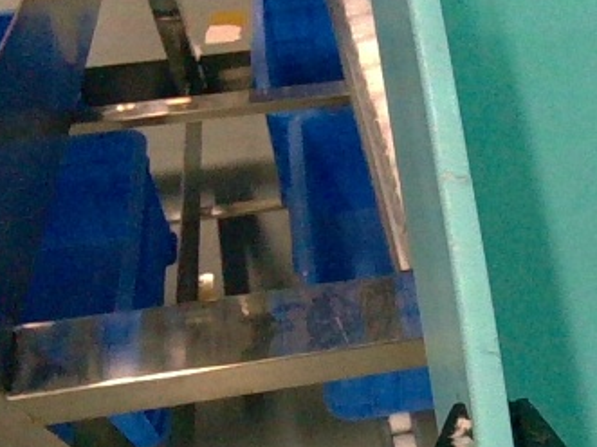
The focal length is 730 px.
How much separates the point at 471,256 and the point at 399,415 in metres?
0.668

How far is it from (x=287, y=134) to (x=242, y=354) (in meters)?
0.512

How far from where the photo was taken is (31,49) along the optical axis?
490 millimetres

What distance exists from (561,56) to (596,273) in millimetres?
61

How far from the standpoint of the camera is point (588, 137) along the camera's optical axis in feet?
0.612

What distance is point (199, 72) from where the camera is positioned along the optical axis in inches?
43.95

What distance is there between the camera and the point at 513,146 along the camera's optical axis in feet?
0.606

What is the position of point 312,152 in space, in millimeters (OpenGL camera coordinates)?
(17, 79, -829)

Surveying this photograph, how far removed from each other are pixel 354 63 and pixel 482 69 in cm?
30.1

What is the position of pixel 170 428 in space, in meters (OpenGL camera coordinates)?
(-0.124, -0.201, -0.737)

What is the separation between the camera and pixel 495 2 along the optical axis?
0.650 feet

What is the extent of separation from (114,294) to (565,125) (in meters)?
0.682

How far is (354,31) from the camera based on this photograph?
0.501 m

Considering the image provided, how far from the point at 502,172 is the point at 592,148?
0.027m

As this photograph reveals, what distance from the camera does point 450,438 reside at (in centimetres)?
8.0

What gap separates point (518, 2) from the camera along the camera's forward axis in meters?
0.198

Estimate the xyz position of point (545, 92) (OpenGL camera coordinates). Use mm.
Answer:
(65, 35, -190)

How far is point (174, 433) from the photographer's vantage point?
737 mm
